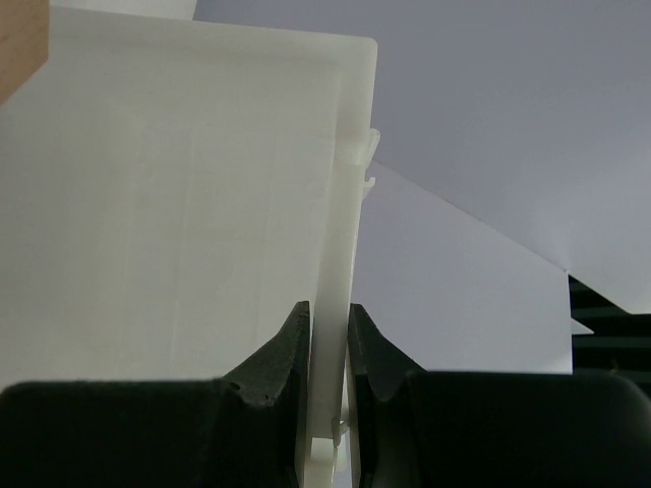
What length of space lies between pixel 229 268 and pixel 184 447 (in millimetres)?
159

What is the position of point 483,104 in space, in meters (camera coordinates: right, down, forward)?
(0.214, -0.209, 0.569)

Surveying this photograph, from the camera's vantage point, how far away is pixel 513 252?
30.33 inches

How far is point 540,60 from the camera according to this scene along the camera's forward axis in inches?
19.98

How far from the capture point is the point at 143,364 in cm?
18.0

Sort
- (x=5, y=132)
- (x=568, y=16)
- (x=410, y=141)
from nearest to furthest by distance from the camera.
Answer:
1. (x=5, y=132)
2. (x=568, y=16)
3. (x=410, y=141)

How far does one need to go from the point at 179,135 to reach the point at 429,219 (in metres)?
0.584

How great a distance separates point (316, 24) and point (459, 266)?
456 mm

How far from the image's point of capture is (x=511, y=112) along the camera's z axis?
0.569 m

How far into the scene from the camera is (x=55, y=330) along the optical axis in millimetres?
171

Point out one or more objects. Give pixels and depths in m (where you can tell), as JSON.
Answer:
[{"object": "tray", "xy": [184, 203], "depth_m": 0.179}, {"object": "wood block", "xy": [18, 46]}]

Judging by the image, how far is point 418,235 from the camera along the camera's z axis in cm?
69.8

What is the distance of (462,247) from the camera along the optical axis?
0.728 m

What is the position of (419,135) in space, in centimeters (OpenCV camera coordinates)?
(13.6, -18.2, 63.3)

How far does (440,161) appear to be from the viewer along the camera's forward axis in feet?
2.179

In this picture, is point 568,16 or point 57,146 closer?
point 57,146

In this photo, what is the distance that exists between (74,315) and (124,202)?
0.054 meters

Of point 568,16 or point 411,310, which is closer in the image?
point 568,16
